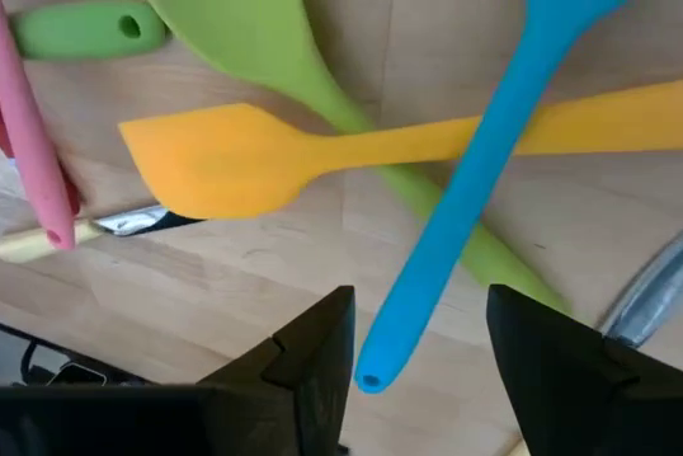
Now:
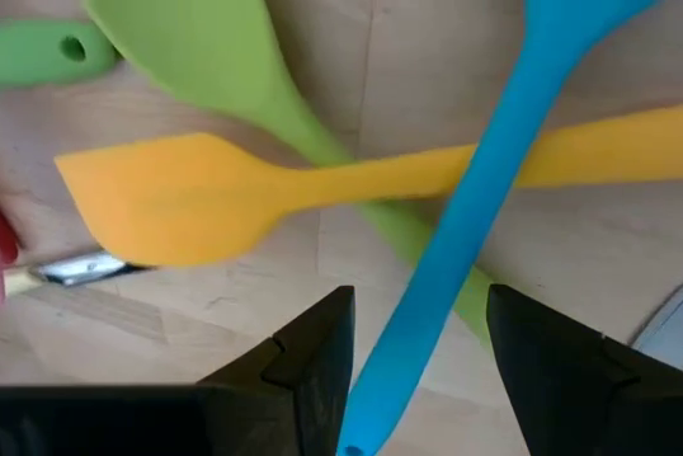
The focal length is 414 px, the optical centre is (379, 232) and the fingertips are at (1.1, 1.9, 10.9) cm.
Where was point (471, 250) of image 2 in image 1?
[474, 214]
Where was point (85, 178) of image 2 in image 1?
[144, 141]
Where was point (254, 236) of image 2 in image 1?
[286, 196]
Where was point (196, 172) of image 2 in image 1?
[237, 138]
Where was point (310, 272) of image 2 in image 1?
[335, 227]
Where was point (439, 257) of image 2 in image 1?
[446, 219]
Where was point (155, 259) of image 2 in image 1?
[200, 214]
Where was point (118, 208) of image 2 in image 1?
[175, 168]
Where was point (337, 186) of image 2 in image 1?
[360, 150]
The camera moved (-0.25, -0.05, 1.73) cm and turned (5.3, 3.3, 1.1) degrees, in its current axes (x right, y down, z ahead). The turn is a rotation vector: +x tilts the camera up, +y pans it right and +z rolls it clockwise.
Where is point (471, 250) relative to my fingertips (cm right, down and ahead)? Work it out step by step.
In image 1: (474, 214)
Lens distortion: small
Without the rotation = (474, 214) rotated by (-5.3, -3.3, -1.1) degrees = (449, 251)
Shift in x = 449 - 471 = -22 px
Pixels from centre = 449 - 379 = 70 px
Depth = (focal length × move right - pixels from centre × move ahead) / shift = (414 × (-0.25) - 70 × 1.73) / (-22) = (-103.5 - 121.1) / (-22) = -224.6 / (-22) = 10.2 cm
Right of the camera = (x - centre x) × depth / focal length = (471 - 379) × 10.2 / 414 = 2.3 cm
Down from the camera = (y - centre y) × depth / focal length = (250 - 232) × 10.2 / 414 = 0.4 cm
Offset = (right, down, depth) - fingertips = (2.3, 0.4, 10.2) - (1.1, 1.9, 10.9) = (1.2, -1.5, -0.7) cm
Between the fingers? maybe
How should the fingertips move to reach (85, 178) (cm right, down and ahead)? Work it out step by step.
In image 1: (144, 141)
Lens distortion: small
Without the rotation = (144, 141) rotated by (-5.3, -3.3, -1.1) degrees = (114, 183)
Shift in x = 114 - 85 = 29 px
Pixels from centre = 114 - 379 = -265 px
Depth = (focal length × move right - pixels from centre × move ahead) / shift = (414 × (-0.25) - (-265) × 1.73) / 29 = (-103.5 - (-458.45)) / 29 = 354.95 / 29 = 12.2 cm
Right of the camera = (x - centre x) × depth / focal length = (85 - 379) × 12.2 / 414 = -8.7 cm
Down from the camera = (y - centre y) × depth / focal length = (178 - 232) × 12.2 / 414 = -1.6 cm
Offset = (right, down, depth) - fingertips = (-8.7, -1.6, 12.2) - (1.1, 1.9, 10.9) = (-9.8, -3.5, 1.3) cm
Between the fingers? no
